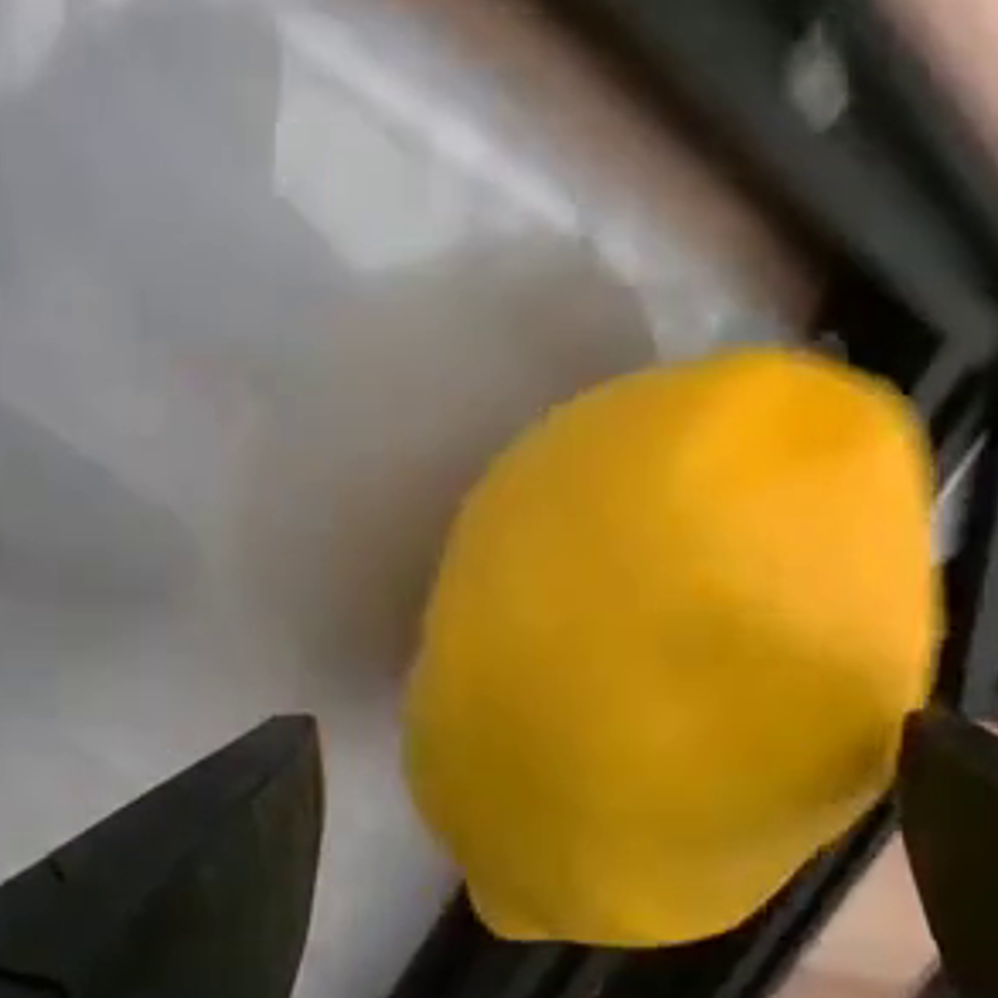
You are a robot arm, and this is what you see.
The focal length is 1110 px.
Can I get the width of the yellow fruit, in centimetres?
Approx. 5.2 centimeters.
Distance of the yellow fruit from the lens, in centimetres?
Approx. 10.1 centimeters.
